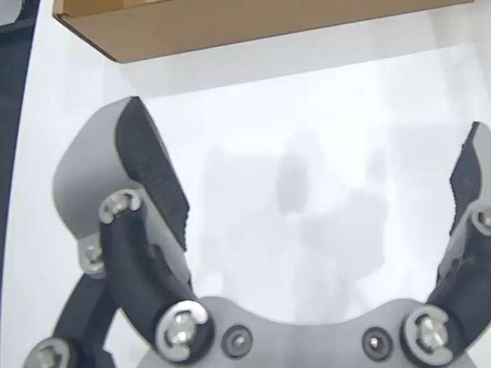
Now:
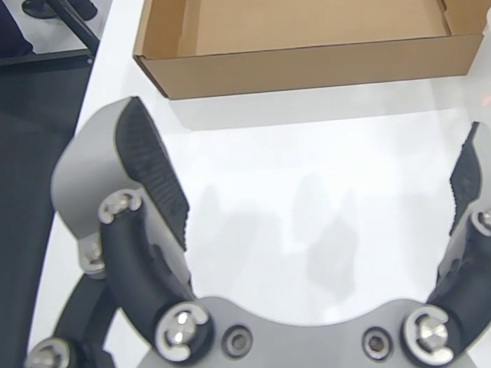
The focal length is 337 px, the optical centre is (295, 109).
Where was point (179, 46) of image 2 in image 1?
out of view
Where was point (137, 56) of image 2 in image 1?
[58, 15]
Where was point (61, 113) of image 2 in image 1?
hidden
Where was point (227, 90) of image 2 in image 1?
[184, 47]
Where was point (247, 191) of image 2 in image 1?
[215, 163]
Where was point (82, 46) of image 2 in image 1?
hidden
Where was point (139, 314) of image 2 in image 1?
on the gripper
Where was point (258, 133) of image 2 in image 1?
[224, 94]
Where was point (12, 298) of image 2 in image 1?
hidden
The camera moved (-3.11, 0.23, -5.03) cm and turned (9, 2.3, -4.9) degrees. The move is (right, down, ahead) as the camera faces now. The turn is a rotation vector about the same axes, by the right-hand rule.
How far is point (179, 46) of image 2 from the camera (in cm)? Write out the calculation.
In image 1: out of view, so can't triangulate
Depth by eye ≈ 34.5 cm
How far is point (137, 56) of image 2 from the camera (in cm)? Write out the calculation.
In image 1: (58, 15)
Lens distortion: too large to triangulate
Depth by eye ≈ 26.0 cm
